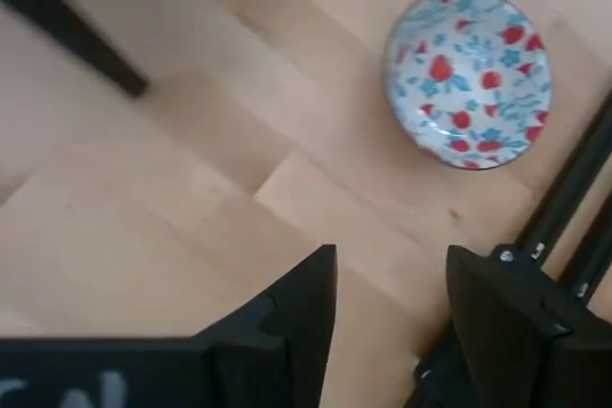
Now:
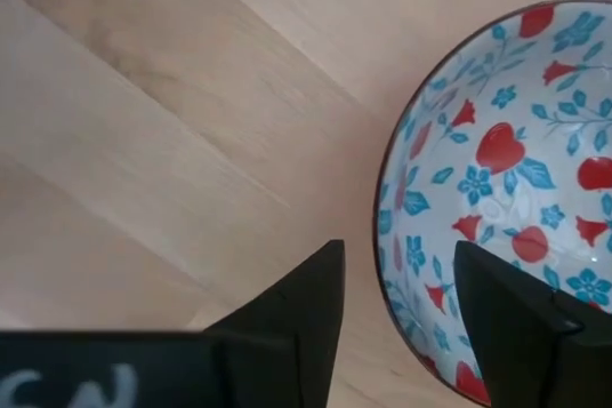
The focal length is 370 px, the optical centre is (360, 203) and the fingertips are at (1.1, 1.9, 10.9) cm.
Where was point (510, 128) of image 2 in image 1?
[445, 57]
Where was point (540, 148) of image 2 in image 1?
[461, 68]
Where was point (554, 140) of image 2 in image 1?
[467, 63]
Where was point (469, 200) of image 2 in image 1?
[427, 95]
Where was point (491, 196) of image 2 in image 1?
[438, 93]
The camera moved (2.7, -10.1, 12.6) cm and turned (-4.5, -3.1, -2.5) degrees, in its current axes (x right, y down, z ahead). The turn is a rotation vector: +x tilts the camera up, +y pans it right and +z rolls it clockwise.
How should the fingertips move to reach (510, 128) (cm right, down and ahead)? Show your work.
Match in image 1: (445, 57)
Lens distortion: small
Corrected for the turn = (445, 57) rotated by (4.5, 3.1, 2.5) degrees = (477, 24)
Parallax in y = 24 - 128 = -104 px
Pixels from centre = 24 - 203 = -179 px
Depth = (focal length * move down - pixels from centre * move ahead) / parallax = (370 * (-10.1) - (-179) * 12.6) / (-104) = (-3737 - (-2255.4)) / (-104) = -1481.6 / (-104) = 14.2 cm
Right of the camera = (x - centre x) * depth / focal length = (510 - 360) * 14.2 / 370 = 5.8 cm
Down from the camera = (y - centre y) * depth / focal length = (128 - 203) * 14.2 / 370 = -2.9 cm
From the fingertips = (right, down, depth) - fingertips = (5.8, -2.9, 14.2) - (1.1, 1.9, 10.9) = (4.7, -4.8, 3.3) cm
Between the fingers? no
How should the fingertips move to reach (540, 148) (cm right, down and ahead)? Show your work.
Match in image 1: (461, 68)
Lens distortion: small
Corrected for the turn = (461, 68) rotated by (4.5, 3.1, 2.5) degrees = (493, 37)
Parallax in y = 37 - 148 = -111 px
Pixels from centre = 37 - 203 = -166 px
Depth = (focal length * move down - pixels from centre * move ahead) / parallax = (370 * (-10.1) - (-166) * 12.6) / (-111) = (-3737 - (-2091.6)) / (-111) = -1645.4 / (-111) = 14.8 cm
Right of the camera = (x - centre x) * depth / focal length = (540 - 360) * 14.8 / 370 = 7.2 cm
Down from the camera = (y - centre y) * depth / focal length = (148 - 203) * 14.8 / 370 = -2.2 cm
From the fingertips = (right, down, depth) - fingertips = (7.2, -2.2, 14.8) - (1.1, 1.9, 10.9) = (6.1, -4.1, 3.9) cm
Between the fingers? no
